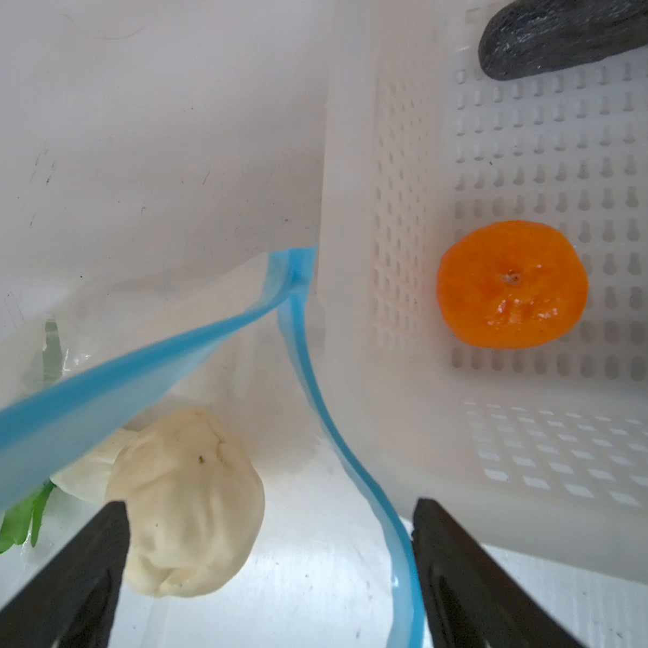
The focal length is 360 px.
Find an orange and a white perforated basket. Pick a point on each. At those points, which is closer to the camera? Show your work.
Orange: at (511, 273), depth ≈ 15.6 cm
White perforated basket: at (594, 449), depth ≈ 13.4 cm
Comparison: 13.4 < 15.6
Answer: white perforated basket
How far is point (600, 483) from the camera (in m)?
0.110
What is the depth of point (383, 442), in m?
0.115
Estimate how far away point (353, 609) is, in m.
0.205
